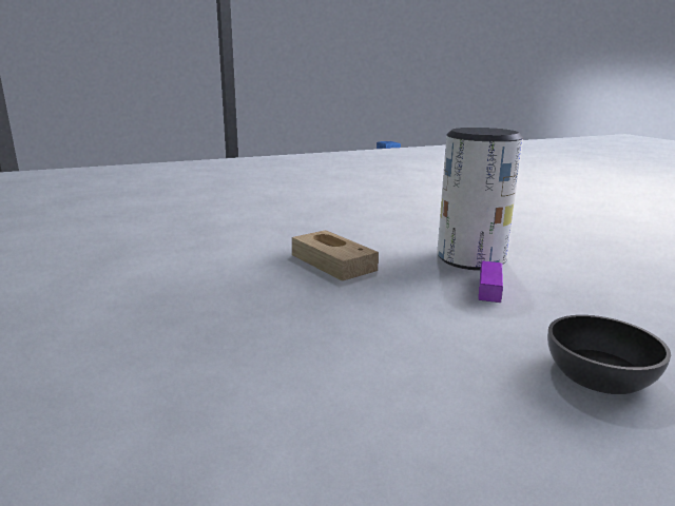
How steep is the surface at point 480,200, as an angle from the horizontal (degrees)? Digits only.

90

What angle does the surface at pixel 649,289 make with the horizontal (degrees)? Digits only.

0

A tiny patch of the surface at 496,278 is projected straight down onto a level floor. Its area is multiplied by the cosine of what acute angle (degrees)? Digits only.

1

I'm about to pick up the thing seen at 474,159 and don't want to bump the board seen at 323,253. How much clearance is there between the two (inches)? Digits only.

2.6

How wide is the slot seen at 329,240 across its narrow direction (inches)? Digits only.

0.8

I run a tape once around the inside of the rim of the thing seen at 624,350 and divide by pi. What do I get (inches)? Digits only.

2.4

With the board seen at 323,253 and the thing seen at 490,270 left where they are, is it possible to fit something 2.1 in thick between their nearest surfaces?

yes

